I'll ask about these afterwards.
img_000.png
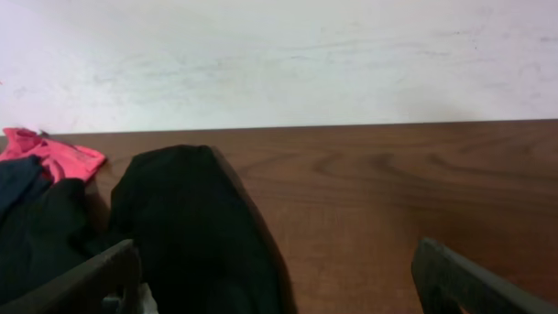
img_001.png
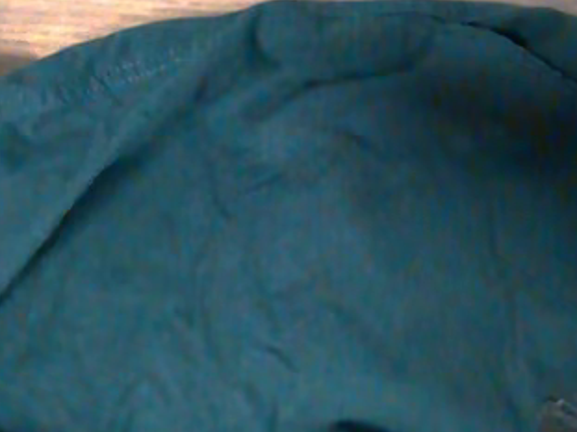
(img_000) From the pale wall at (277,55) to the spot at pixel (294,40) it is 0.037 m.
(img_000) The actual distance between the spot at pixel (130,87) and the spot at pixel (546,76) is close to 0.652 m.
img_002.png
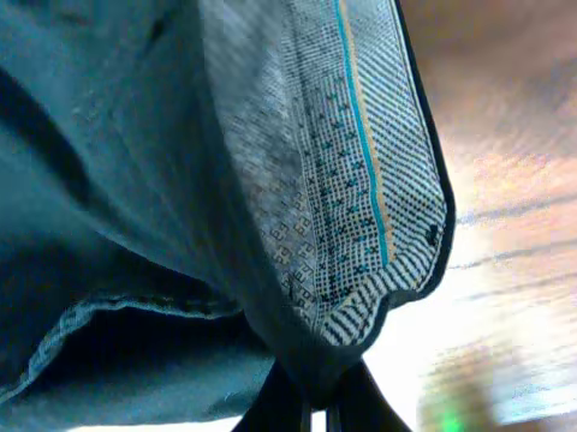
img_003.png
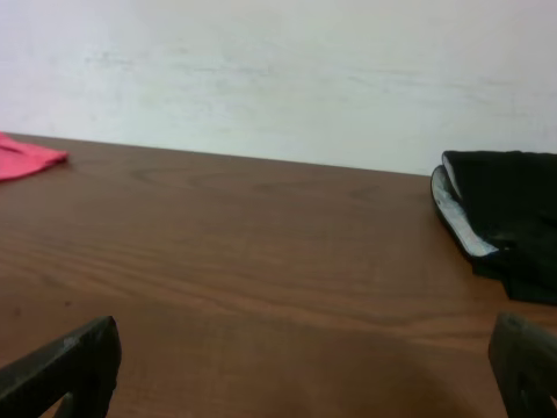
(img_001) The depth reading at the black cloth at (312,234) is 0.263 m.
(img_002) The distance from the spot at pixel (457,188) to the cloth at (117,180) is 0.157 m.
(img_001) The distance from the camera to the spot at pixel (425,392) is 0.247 m.
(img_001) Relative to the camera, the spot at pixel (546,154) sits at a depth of 0.260 m.
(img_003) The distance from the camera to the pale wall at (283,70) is 0.565 m.
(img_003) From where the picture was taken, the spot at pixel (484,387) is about 0.269 m away.
